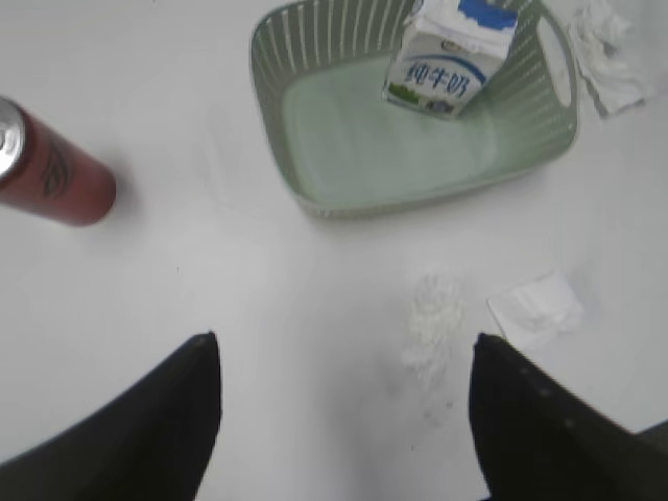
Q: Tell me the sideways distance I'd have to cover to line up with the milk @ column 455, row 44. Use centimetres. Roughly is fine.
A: Something like 8 centimetres right.
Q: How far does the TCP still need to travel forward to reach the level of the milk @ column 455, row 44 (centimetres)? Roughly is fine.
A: I'd say 27 centimetres.
